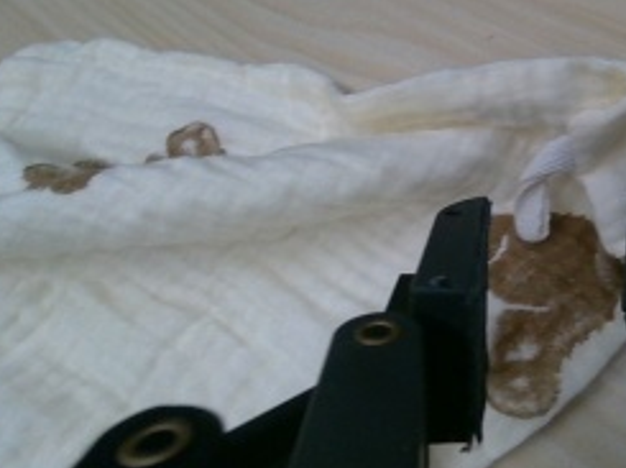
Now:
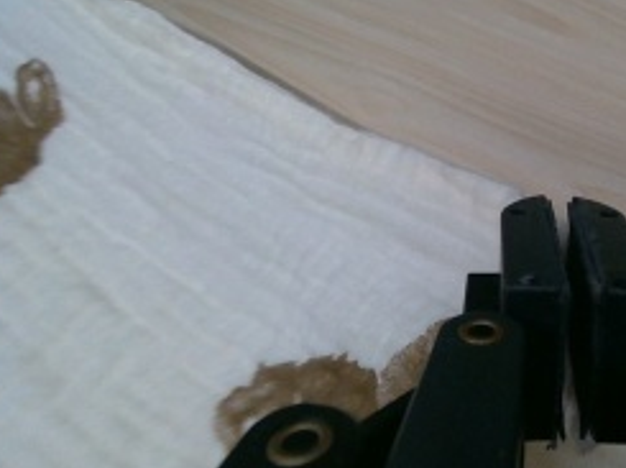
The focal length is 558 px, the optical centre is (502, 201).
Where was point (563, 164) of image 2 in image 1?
out of view
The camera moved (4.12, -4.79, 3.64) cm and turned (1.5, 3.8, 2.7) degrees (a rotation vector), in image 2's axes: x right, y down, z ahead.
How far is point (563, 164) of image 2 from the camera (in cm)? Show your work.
Match in image 1: out of view, so can't triangulate
Depth ≈ 17.2 cm
